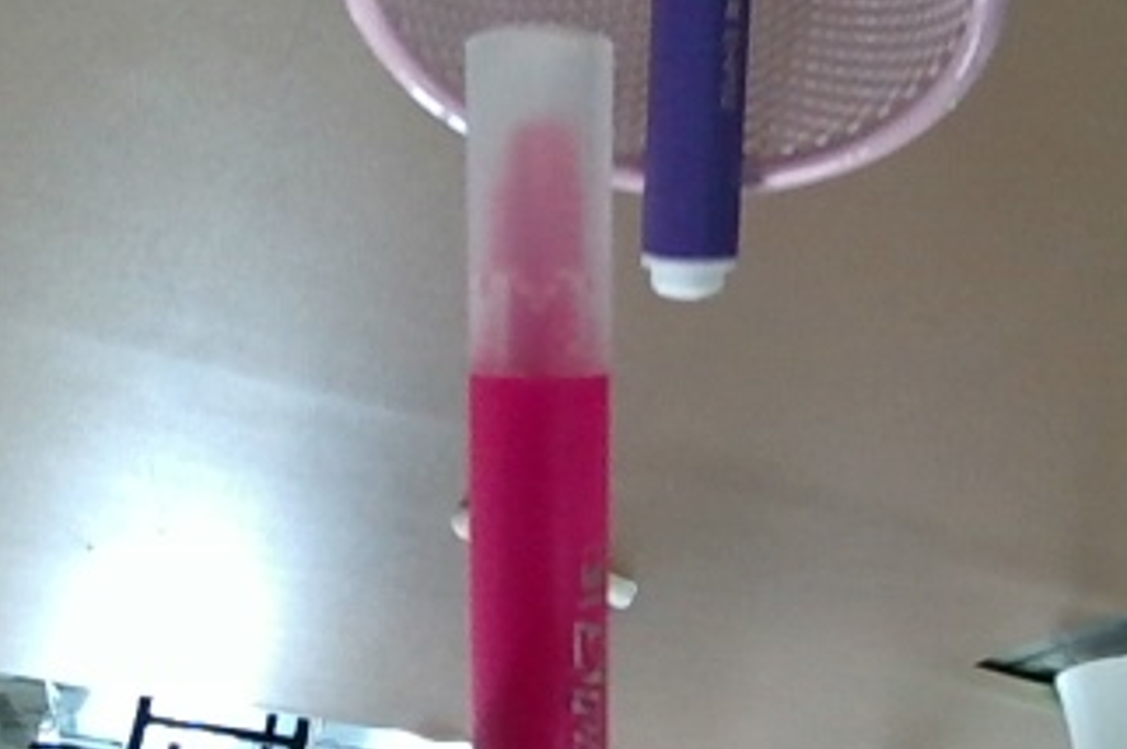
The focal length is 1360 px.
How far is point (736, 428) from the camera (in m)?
0.53
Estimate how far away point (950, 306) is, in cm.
42.6
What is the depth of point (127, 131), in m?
0.39
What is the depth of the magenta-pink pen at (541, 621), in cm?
14.3
